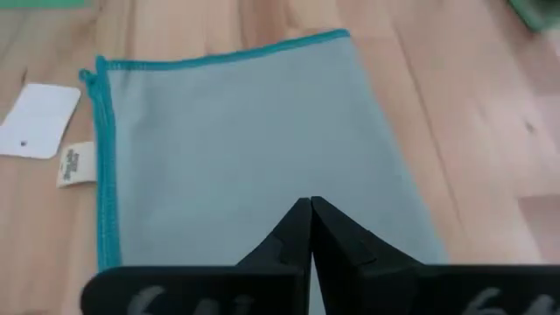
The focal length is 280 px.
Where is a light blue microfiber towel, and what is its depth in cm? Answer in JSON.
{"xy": [240, 131], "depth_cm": 17.7}
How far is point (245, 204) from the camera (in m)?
0.16
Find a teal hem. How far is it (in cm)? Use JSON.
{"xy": [109, 259], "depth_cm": 14.2}
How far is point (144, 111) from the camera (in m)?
0.18
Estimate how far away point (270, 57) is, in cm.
20.1
